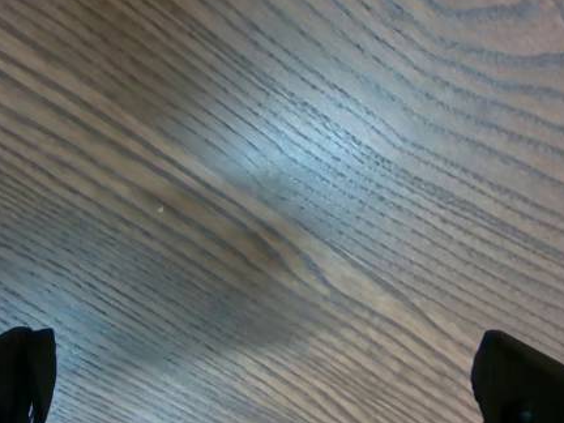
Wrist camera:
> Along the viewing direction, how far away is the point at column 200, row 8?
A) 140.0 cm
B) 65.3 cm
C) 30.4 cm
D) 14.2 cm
D) 14.2 cm
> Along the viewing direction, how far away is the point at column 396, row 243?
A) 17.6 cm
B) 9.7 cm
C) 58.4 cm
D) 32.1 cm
A) 17.6 cm
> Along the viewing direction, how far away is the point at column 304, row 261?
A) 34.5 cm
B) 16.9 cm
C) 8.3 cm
B) 16.9 cm
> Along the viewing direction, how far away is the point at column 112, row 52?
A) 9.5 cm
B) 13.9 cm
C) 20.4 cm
B) 13.9 cm
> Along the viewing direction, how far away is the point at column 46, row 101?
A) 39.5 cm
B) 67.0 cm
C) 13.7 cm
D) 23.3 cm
C) 13.7 cm
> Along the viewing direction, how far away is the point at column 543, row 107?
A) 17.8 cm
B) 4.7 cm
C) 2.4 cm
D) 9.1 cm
A) 17.8 cm
